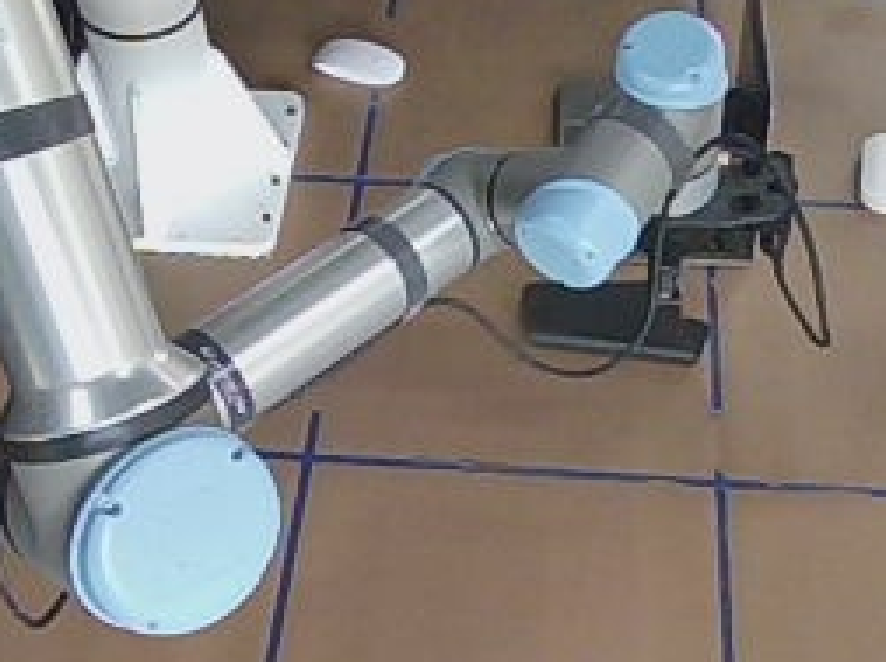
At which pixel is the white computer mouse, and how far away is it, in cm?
(351, 57), 157.8 cm
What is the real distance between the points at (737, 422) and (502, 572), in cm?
29.4
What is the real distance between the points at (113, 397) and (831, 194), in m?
1.05
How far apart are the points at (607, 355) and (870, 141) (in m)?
0.47
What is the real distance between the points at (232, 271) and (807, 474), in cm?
64.2
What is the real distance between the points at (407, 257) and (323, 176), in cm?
61.1
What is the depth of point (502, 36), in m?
1.64
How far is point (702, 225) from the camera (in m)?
1.03
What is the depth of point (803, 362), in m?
1.33
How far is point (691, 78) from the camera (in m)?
0.88
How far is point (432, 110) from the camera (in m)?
1.56
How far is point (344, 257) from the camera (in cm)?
91.2
